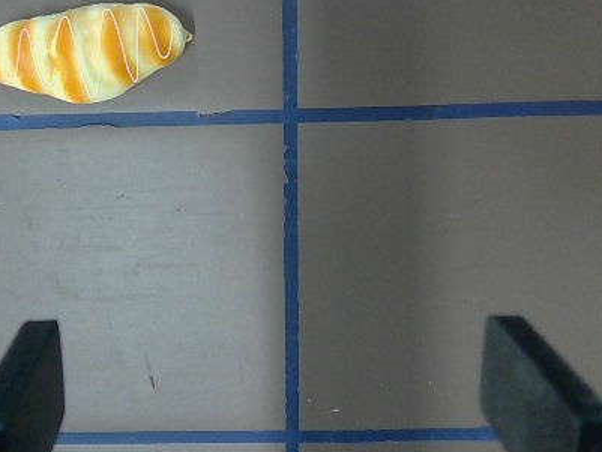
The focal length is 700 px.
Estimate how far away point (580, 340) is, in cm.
50.3
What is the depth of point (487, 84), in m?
0.474
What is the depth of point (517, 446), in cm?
12.8
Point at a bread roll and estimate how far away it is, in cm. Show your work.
Pixel: (84, 53)
Opposite edges: (77, 7), (98, 103)
Apparent size = √((98 − 77)² + (103 − 7)²) = 98 px
Physical size ≈ 6.2 cm
Depth = focal length × physical size / apparent size = 700 × 6.2 / 98 = 44.3 cm
